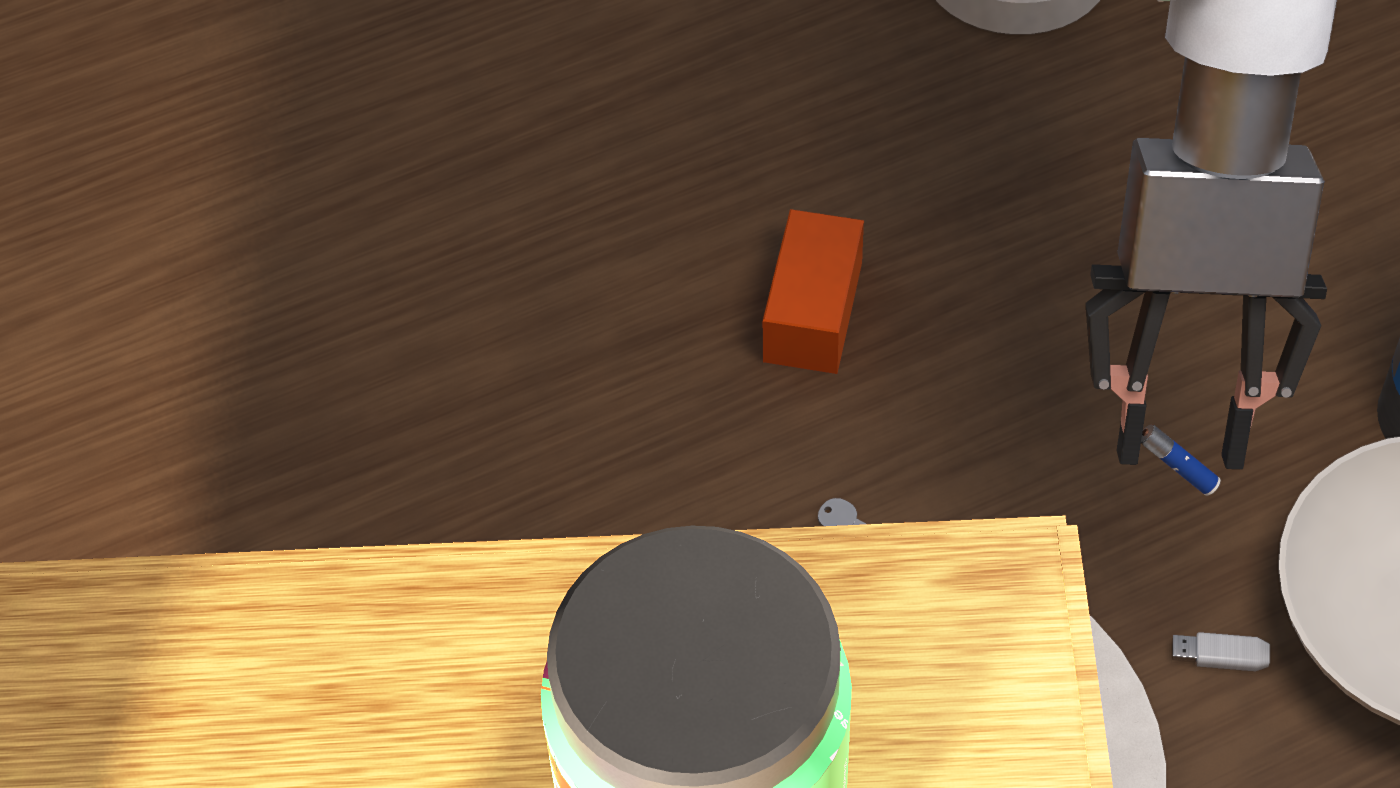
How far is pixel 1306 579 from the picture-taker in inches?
50.29

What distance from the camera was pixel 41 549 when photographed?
1.331 metres

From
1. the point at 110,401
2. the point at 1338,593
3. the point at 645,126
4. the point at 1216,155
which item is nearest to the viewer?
the point at 1216,155

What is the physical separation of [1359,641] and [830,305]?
0.322 meters

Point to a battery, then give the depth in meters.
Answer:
(1179,460), 1.175 meters

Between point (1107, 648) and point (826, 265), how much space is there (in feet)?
0.853

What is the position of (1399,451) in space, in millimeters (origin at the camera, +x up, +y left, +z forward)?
(-29, -356, 1295)

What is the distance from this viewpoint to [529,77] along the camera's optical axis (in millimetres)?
1503

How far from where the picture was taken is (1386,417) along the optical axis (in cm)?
133.8

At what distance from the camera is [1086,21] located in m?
1.516

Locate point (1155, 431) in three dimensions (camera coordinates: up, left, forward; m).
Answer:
(-0.017, -0.209, 1.170)

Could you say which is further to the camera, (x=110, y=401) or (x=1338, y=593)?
(x=110, y=401)

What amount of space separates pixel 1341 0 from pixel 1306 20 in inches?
19.82

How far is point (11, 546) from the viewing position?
133.3 cm

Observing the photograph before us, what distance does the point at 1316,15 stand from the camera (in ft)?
3.424

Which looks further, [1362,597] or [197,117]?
[197,117]

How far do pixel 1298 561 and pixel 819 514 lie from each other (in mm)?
244

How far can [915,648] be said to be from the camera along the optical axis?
0.690m
